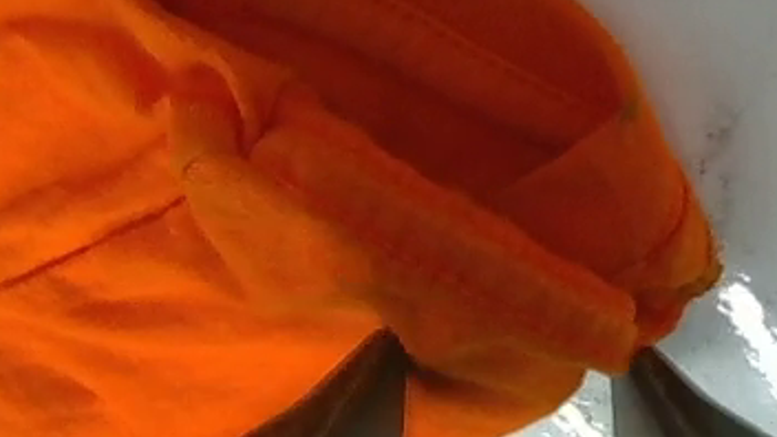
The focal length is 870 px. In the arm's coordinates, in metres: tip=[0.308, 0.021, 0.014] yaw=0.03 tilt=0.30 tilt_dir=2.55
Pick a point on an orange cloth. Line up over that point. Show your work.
Orange cloth: at (142, 164)
Where the gripper would land: (507, 352)
Error right in the image ~ -0.059 m
Error up in the image ~ 0.032 m
Image right, in the arm's axes = (cos(yaw), sin(yaw)) = (cos(0.03), sin(0.03)) = (1.000, 0.030)
Image up, in the arm's axes = (-sin(yaw), cos(yaw)) = (-0.030, 1.000)
Move = error right * image right + error up * image up = -0.059 * (1.000, 0.030) + 0.032 * (-0.030, 1.000) = (-0.060, 0.030) m
Target = tip + move = (0.308, 0.021) + (-0.060, 0.030) = (0.248, 0.051) m
Length of the move = sqrt((-0.060)**2 + 0.030**2) = 0.067 m
Already lined up (within 0.02 m)? 0.067 >= 0.02, so no
